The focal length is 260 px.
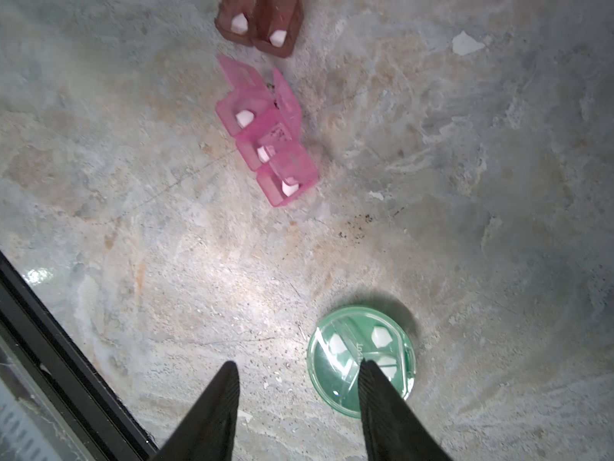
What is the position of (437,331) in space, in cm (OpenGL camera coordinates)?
(9.6, -7.0, -20.0)

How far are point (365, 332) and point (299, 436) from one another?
104 mm

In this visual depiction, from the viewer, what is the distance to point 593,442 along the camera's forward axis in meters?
0.193

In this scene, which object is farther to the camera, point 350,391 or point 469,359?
point 469,359

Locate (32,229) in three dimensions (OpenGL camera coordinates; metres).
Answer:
(-0.270, 0.001, -0.236)

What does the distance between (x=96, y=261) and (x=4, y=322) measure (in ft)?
0.420

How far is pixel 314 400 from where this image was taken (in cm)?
21.2

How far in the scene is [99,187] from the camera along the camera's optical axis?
0.741ft

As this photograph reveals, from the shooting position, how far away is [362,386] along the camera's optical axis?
79mm

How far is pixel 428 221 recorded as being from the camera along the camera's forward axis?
19.7 centimetres

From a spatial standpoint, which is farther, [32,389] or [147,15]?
[32,389]

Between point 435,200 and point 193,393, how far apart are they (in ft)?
0.817

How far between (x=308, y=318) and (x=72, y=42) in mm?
314

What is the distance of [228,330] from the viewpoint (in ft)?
0.713

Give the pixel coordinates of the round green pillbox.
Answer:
(357,357)

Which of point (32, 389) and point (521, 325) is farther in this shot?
point (32, 389)

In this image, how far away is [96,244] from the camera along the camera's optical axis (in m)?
0.229

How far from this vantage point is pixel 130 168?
0.221 metres
